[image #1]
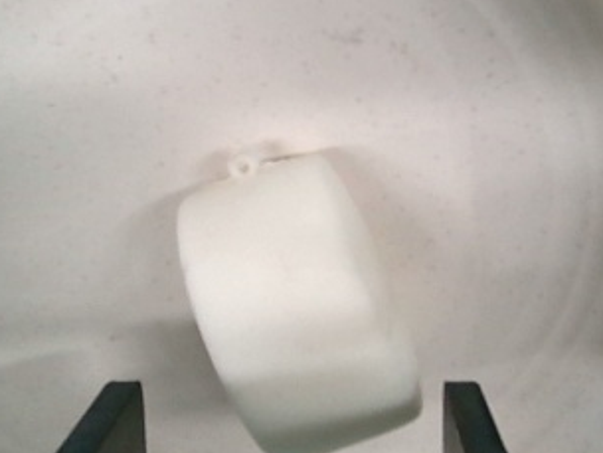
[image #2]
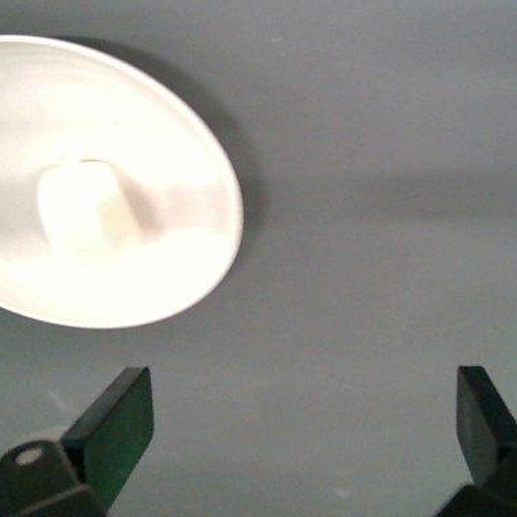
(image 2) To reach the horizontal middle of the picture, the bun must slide right.
